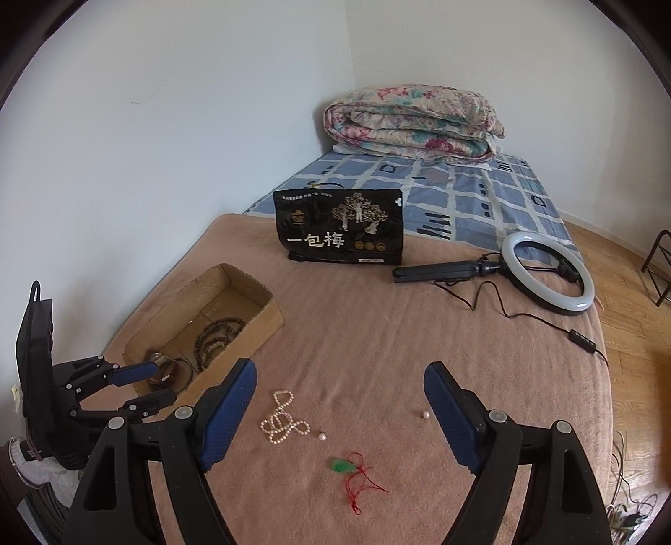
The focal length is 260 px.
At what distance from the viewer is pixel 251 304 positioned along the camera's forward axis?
44.2 centimetres

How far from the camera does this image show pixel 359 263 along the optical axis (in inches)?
19.53

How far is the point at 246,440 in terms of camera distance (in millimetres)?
282

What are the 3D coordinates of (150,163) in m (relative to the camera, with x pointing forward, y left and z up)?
(0.422, 0.432, 0.294)

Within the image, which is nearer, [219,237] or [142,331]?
[142,331]

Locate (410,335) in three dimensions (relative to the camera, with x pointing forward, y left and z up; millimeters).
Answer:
(373, -109, -66)

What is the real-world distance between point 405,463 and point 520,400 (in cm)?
18.3

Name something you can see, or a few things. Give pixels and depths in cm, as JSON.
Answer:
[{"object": "jade pendant", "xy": [342, 465], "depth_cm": 25.3}]

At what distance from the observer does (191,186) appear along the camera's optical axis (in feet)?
1.830

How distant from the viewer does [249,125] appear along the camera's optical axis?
2.160 ft

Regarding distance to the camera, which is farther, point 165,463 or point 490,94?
point 490,94

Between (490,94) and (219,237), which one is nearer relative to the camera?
(219,237)

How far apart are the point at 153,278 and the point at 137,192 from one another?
216mm

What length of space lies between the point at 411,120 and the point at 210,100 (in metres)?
0.739

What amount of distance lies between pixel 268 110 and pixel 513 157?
124.1 centimetres

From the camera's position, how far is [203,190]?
59.7 cm

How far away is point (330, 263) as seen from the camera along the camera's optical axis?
50.7cm

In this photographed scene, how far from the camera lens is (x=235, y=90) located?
547 millimetres
